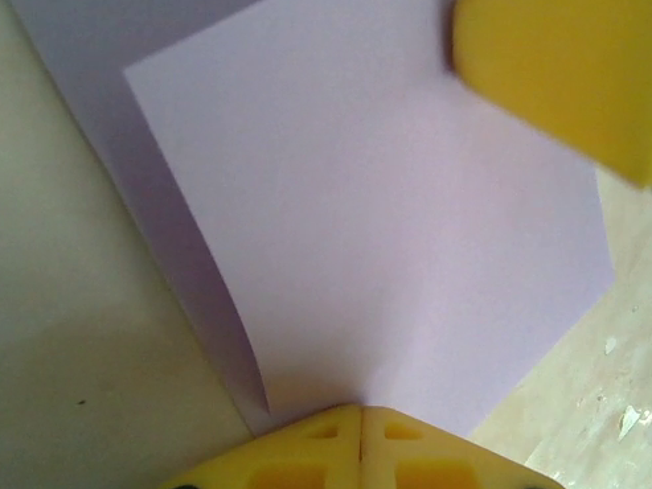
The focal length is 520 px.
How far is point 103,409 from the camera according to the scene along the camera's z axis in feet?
0.220

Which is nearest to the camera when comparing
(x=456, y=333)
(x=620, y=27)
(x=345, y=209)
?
(x=620, y=27)

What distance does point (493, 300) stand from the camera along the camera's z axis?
112mm

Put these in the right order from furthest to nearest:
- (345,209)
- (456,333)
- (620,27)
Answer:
1. (456,333)
2. (345,209)
3. (620,27)

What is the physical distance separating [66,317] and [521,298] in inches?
3.72

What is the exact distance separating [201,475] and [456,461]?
3.4 centimetres

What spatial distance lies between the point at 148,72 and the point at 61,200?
18mm

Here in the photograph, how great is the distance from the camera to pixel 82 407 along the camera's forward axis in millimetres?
66

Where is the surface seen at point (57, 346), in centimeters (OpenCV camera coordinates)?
(-3.1, 1.2, 6.2)

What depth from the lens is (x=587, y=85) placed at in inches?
2.67

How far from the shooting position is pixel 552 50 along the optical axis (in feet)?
0.229

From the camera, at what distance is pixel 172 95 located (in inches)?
2.51

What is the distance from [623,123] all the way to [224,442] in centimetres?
7.2

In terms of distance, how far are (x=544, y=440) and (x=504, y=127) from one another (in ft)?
0.298

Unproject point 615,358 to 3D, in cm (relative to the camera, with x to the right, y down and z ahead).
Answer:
(9.1, 3.6, 15.8)

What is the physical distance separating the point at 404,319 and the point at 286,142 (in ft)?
0.136

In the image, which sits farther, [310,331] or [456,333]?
[456,333]

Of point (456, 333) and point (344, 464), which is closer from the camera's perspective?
point (344, 464)

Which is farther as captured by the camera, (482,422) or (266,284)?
(482,422)

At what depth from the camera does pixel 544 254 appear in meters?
0.120

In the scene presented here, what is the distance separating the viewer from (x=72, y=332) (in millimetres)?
63

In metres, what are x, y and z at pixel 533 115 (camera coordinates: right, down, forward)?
(0.031, -0.019, 0.077)

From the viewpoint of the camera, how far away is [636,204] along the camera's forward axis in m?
0.144
